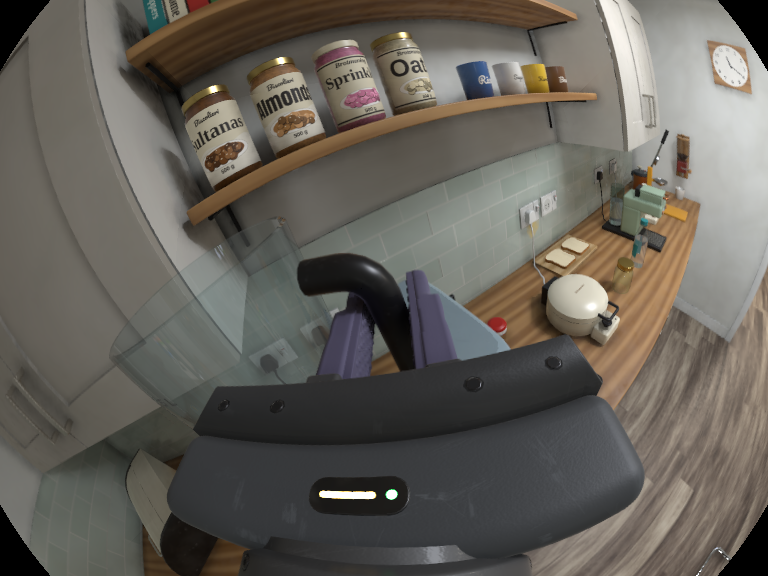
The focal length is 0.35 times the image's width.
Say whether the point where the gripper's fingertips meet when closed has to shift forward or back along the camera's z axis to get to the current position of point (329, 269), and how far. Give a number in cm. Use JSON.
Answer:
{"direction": "back", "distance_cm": 4.1}

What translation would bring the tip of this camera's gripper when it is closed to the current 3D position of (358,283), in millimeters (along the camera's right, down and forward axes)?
(-15, -4, -40)

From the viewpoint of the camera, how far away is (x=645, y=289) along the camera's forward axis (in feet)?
2.07

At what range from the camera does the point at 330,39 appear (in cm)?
40.9

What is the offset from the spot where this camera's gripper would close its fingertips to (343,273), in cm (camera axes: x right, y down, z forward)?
(-2.1, -0.8, -4.2)

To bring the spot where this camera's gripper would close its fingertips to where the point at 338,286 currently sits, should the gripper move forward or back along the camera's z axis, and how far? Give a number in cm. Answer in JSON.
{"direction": "back", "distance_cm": 3.8}

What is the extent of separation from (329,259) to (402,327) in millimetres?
47

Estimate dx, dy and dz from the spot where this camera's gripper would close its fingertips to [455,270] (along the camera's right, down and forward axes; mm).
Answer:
(226, -58, 681)

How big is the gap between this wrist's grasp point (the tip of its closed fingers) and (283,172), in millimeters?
285

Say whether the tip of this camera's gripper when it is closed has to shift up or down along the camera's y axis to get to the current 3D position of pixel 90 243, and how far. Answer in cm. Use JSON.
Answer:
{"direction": "up", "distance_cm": 5.3}

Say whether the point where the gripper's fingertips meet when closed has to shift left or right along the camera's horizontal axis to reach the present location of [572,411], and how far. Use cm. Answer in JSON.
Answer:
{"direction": "right", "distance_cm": 3.4}

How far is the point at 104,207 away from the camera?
0.17 m

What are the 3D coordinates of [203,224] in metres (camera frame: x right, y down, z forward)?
(-0.336, -0.118, 0.406)

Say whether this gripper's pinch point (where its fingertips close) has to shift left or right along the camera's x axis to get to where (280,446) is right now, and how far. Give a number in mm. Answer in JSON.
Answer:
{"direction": "left", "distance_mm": 28}

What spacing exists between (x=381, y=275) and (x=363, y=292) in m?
0.01

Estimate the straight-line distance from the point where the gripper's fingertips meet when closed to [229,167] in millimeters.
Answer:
327

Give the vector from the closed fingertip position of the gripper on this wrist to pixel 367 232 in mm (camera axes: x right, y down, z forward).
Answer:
(-45, -141, 503)

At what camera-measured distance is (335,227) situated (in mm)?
624

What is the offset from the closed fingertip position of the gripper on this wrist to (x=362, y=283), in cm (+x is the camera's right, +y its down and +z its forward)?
(-1.3, -0.4, -4.0)
